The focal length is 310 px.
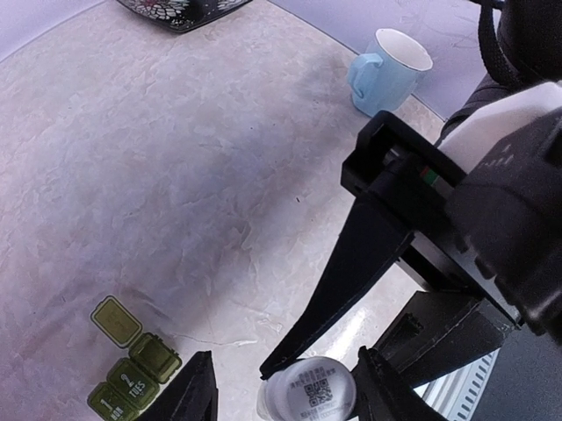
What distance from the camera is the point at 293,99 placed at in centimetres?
39.5

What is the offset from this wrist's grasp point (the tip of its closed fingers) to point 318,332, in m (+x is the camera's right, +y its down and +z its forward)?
(0.011, -0.011, 0.002)

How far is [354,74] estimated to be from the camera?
34.3cm

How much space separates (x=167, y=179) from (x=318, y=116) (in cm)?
20.8

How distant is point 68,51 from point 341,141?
0.429 metres

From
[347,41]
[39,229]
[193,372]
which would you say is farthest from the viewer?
[347,41]

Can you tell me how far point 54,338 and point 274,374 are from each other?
245mm

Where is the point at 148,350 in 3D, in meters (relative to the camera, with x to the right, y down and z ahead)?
(-0.108, 0.113, 0.219)

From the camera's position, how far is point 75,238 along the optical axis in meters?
0.257

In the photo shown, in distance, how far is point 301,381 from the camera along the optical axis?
0.280 ft

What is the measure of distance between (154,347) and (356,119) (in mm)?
364

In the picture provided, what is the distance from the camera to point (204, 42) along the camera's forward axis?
0.407m

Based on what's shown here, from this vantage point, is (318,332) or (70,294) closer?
(318,332)

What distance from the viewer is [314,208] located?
13.12 inches

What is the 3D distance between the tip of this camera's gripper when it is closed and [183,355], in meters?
0.187

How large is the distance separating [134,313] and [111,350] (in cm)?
4.2

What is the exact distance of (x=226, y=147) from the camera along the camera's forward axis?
33.9 centimetres

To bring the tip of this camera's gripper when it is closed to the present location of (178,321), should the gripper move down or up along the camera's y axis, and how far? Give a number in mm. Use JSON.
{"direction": "down", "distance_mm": 47}

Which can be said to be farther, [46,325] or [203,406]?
[46,325]

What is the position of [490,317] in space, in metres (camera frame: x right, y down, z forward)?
(0.064, 0.032, 0.076)

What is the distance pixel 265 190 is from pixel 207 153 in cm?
7.6

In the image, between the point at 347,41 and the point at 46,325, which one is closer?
the point at 46,325

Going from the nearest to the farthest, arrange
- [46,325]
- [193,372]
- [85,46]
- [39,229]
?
1. [193,372]
2. [46,325]
3. [39,229]
4. [85,46]

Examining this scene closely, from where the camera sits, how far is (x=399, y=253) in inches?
3.54

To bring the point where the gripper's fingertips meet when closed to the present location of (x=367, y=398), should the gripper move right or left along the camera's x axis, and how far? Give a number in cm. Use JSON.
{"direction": "right", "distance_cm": 2.5}

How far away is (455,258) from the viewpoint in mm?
81

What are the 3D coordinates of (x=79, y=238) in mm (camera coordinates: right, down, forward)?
(-198, 26, 258)
